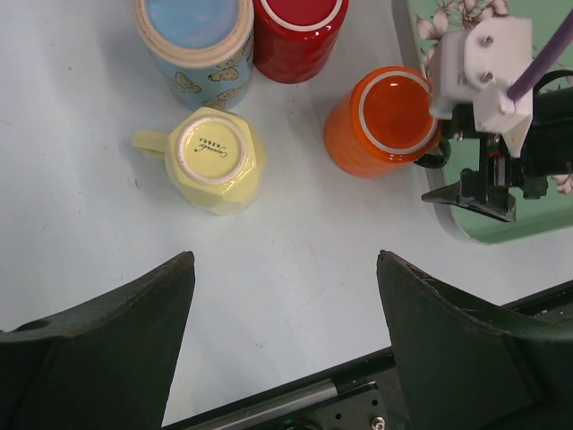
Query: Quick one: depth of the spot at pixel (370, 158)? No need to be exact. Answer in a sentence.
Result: The depth is 30cm.
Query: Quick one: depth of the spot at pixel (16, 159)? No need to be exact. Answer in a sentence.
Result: The depth is 33cm.
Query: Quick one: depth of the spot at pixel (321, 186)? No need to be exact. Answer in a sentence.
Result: The depth is 37cm.
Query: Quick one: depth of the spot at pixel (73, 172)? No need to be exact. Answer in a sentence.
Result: The depth is 34cm.
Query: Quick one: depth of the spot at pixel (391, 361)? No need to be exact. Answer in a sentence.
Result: The depth is 37cm.
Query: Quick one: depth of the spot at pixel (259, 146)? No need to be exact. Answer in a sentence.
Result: The depth is 26cm.
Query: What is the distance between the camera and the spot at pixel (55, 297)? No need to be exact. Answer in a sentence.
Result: It's about 34cm away.
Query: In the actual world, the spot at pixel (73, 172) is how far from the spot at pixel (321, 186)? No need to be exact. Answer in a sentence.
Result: It's about 25cm.
